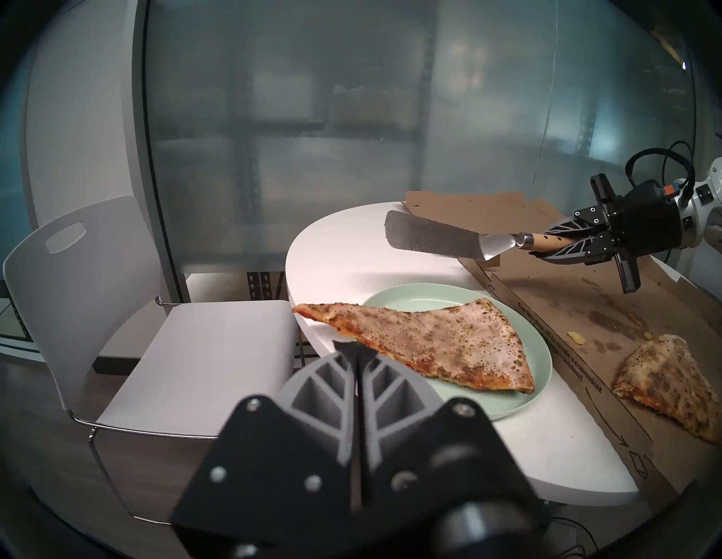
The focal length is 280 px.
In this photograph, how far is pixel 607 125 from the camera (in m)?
0.909

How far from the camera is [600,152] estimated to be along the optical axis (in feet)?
3.172

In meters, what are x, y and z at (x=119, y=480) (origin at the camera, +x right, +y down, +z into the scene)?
(-0.793, 0.670, 0.667)

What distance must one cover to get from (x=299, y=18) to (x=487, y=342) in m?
0.950

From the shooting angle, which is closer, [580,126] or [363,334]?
[363,334]

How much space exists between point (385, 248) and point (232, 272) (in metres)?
0.737

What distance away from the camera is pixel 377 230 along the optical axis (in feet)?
1.908

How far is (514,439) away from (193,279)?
1.151 m

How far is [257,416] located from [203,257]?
1.044 metres

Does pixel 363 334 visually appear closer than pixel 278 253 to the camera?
Yes

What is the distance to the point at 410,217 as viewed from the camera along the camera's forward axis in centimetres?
31.4

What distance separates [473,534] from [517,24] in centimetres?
123.0

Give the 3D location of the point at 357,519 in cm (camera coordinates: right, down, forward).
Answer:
(0.0, 4.5, 4.5)

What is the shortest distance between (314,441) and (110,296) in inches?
29.68

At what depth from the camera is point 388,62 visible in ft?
2.488

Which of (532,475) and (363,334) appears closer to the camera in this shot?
(532,475)

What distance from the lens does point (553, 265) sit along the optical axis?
1.509 feet

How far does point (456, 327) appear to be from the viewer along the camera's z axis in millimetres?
269

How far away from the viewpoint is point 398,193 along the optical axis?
963 mm

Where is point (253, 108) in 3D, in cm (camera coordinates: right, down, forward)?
(-31.9, -51.2, 76.6)

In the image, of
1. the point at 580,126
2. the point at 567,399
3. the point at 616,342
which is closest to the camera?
the point at 567,399

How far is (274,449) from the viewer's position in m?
0.062

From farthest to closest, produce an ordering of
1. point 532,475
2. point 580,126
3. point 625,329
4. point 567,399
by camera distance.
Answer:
point 580,126 → point 625,329 → point 567,399 → point 532,475
